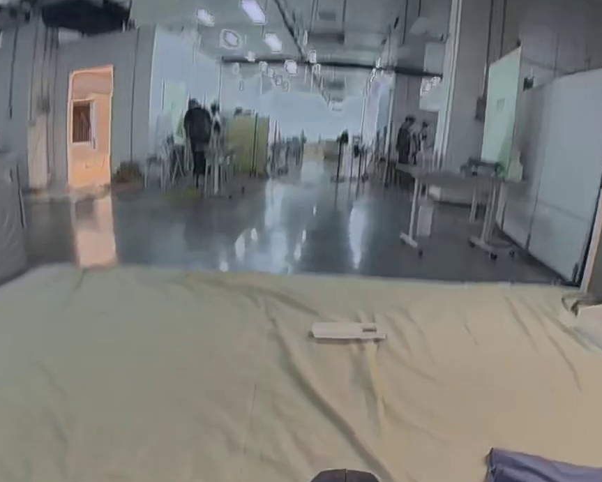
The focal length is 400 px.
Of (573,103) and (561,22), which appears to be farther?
(561,22)

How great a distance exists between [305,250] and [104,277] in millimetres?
2323

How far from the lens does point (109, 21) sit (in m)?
6.103

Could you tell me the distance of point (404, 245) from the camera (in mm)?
3592

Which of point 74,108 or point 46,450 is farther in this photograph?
point 74,108

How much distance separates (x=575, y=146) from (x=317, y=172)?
15.107ft

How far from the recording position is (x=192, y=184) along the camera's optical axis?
6385 mm

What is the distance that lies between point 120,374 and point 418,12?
25.970 ft

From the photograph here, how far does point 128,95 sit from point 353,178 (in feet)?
14.423

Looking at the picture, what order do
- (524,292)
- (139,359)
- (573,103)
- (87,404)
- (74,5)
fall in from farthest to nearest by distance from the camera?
(74,5), (573,103), (524,292), (139,359), (87,404)

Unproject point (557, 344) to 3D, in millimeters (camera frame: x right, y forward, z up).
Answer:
(608, 783, -234)

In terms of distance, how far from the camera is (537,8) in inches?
208.08

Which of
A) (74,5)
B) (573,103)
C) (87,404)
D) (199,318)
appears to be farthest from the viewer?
(74,5)

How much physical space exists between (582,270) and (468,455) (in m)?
2.791

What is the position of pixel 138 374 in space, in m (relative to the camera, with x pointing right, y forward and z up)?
(-0.297, 0.649, -0.227)

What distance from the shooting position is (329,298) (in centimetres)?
102.5

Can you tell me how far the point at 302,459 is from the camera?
0.469 m

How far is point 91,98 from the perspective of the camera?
6.704 meters

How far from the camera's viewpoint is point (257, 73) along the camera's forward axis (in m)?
7.134

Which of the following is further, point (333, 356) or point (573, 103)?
point (573, 103)

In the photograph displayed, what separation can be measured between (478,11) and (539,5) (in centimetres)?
127.7

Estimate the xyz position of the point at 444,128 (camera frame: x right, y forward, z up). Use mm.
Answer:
(2172, 5794, 1812)

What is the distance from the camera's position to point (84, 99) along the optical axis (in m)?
6.700
